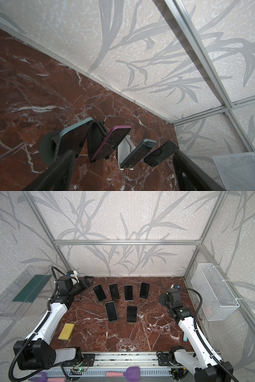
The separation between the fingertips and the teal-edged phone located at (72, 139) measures 160 mm.
